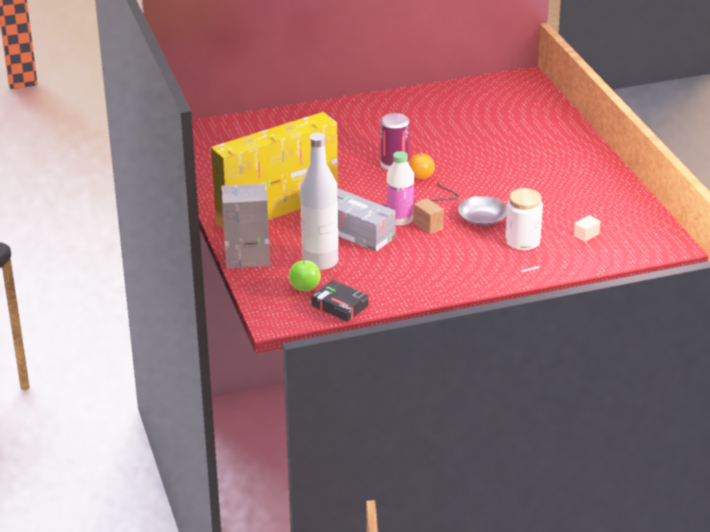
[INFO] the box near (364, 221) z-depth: 3.56m
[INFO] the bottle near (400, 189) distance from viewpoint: 3.61m
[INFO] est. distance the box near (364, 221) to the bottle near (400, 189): 0.12m
